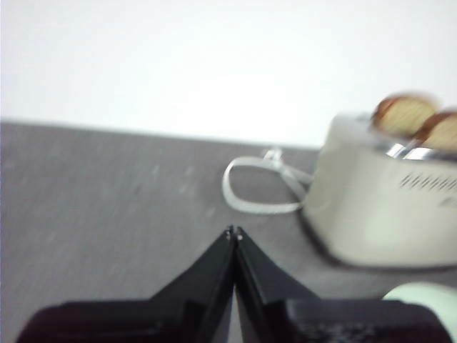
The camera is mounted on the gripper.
Seen from the gripper's frame, the fingertips reach the plate at (x=429, y=294) by moving 24.3 centimeters right, 21.2 centimeters down and 20.9 centimeters forward.
In the left-right direction, the bread at (x=403, y=116) is displaced from the claw by 24.1 centimeters right.
The axial distance from the jaws to the bread at (x=403, y=116) is 34.7 centimeters.
